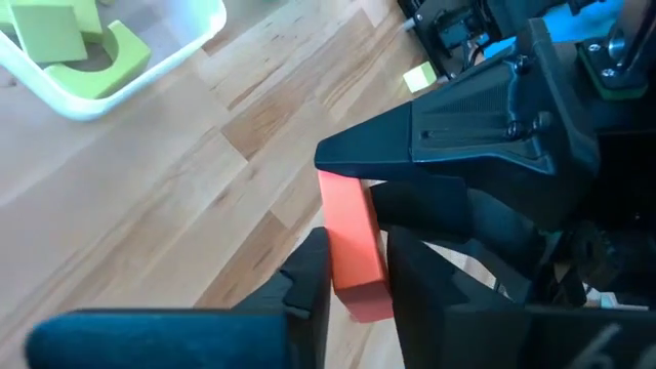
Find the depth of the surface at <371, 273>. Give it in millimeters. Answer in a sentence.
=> From the viewpoint of this photo, the surface at <371, 273> is 91 millimeters away.
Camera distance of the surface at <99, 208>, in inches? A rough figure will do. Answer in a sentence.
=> The surface at <99, 208> lies at roughly 9 inches from the camera.
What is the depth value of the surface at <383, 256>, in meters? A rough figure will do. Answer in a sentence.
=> The range from the camera to the surface at <383, 256> is 0.10 meters.
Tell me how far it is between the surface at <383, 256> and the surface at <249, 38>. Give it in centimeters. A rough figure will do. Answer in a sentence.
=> The surface at <383, 256> and the surface at <249, 38> sit about 30 centimeters from each other.
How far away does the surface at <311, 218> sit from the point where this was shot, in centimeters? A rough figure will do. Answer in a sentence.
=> Along the camera's viewing axis, the surface at <311, 218> is 34 centimeters out.
